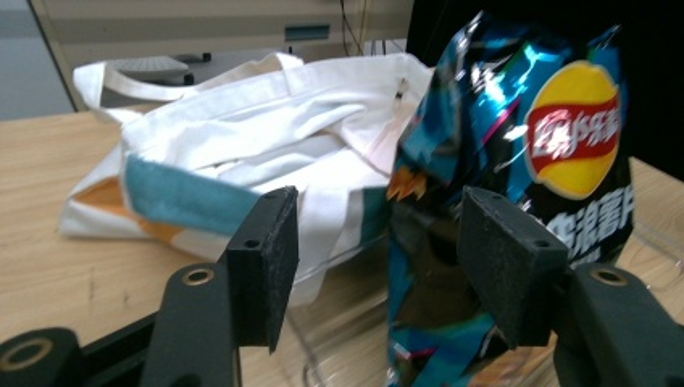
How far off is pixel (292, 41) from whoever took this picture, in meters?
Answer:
Close to 1.47 m.
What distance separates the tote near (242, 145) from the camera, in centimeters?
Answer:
That's 35 cm.
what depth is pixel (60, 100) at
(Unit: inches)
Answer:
Close to 46 in.
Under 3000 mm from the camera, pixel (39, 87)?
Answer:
yes
